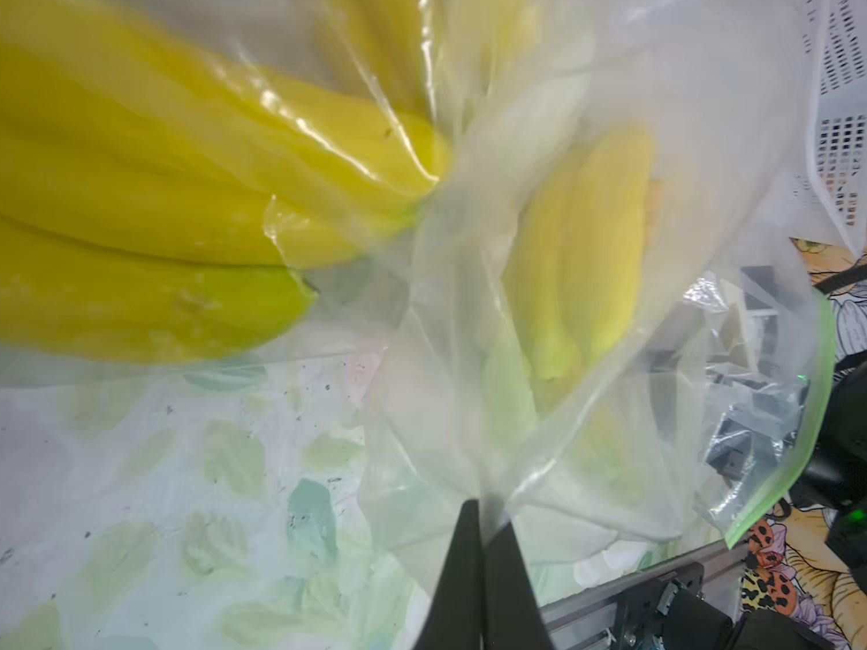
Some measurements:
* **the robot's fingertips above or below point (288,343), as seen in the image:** below
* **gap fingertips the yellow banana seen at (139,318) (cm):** 13
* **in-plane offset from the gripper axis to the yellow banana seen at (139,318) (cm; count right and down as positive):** (-11, -3)
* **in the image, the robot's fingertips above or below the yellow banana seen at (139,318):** below
